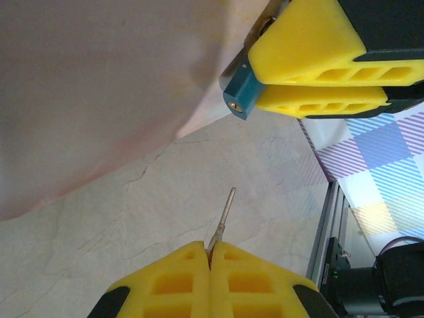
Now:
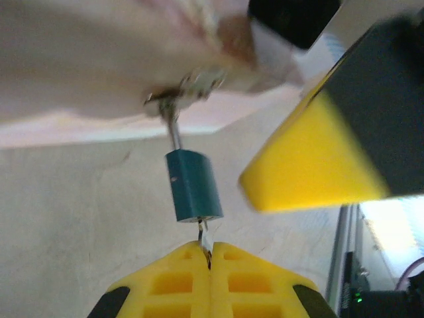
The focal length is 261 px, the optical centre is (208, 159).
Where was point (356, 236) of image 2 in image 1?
[341, 224]
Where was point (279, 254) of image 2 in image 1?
[265, 240]
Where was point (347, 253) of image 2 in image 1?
[330, 238]
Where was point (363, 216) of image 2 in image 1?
[349, 205]
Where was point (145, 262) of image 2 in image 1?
[161, 248]
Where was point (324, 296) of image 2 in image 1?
[306, 274]
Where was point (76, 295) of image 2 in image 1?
[119, 269]
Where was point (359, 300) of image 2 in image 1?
[336, 277]
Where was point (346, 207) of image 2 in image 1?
[331, 197]
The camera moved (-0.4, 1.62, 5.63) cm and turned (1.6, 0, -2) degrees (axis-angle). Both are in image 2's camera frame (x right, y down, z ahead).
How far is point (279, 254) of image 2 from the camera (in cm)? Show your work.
Same point in image 1: (265, 240)
Lens distortion: small
Corrected for the turn = (265, 240) rotated by (-1.6, 0, 2) degrees = (263, 250)
Parallax in x = 263 - 279 = -16 px
Pixels from centre = 263 - 208 = 55 px
Depth = (focal length * move right - pixels from centre * move ahead) / parallax = (261 * (-0.4) - 55 * 5.63) / (-16) = (-104.4 - 309.65) / (-16) = -414.05 / (-16) = 25.9 cm
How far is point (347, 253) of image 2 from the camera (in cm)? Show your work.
Same point in image 1: (330, 238)
Lens distortion: small
Corrected for the turn = (330, 238) rotated by (-1.6, 0, 2) degrees = (328, 250)
Parallax in x = 328 - 347 = -19 px
Pixels from centre = 328 - 208 = 120 px
Depth = (focal length * move right - pixels from centre * move ahead) / parallax = (261 * (-0.4) - 120 * 5.63) / (-19) = (-104.4 - 675.6) / (-19) = -780 / (-19) = 41.1 cm
